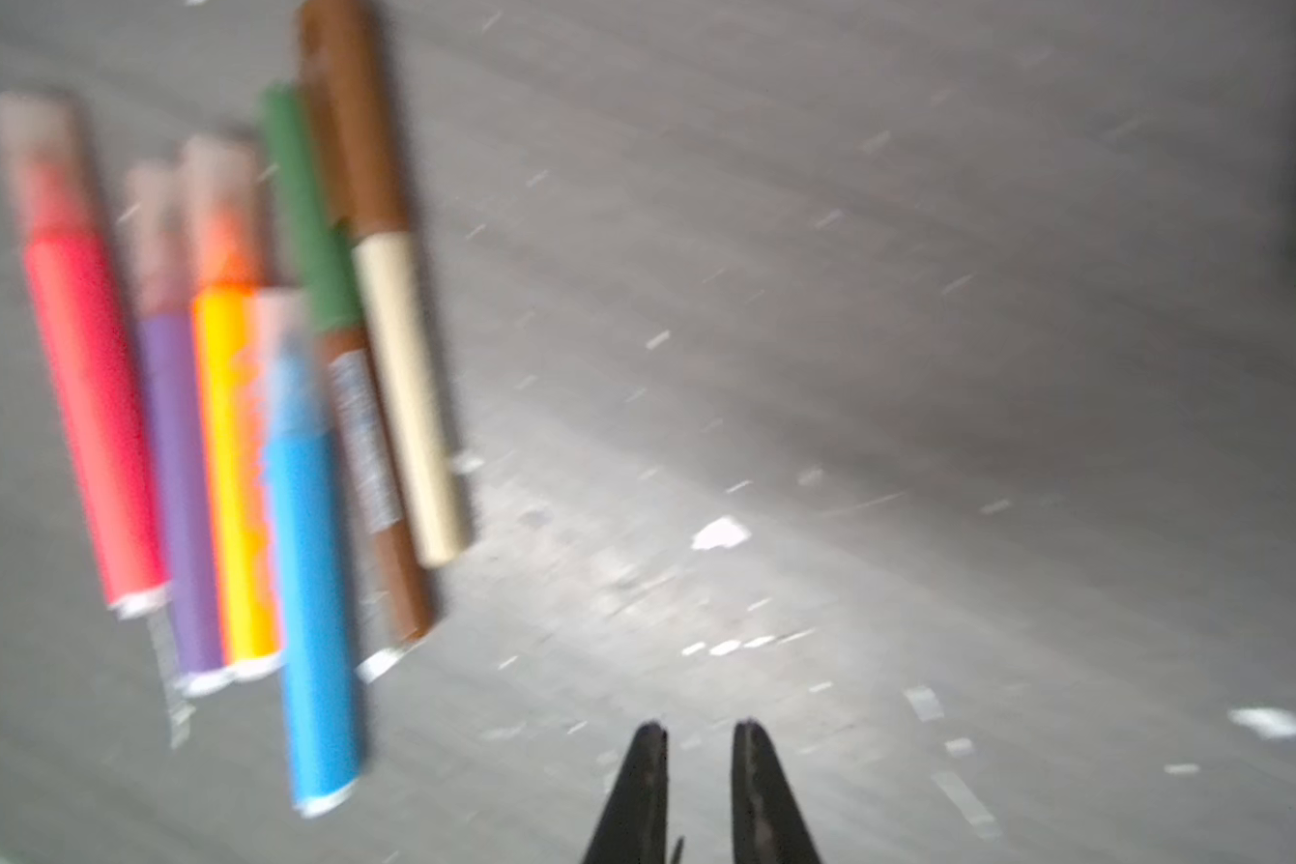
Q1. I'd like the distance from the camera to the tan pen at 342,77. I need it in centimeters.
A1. roughly 15.6 cm

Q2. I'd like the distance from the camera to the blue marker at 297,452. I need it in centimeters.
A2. roughly 16.9 cm

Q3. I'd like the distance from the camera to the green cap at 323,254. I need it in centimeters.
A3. roughly 16.2 cm

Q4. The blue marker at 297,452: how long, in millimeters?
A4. roughly 132 mm

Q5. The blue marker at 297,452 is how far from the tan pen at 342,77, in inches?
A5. roughly 3.5 in

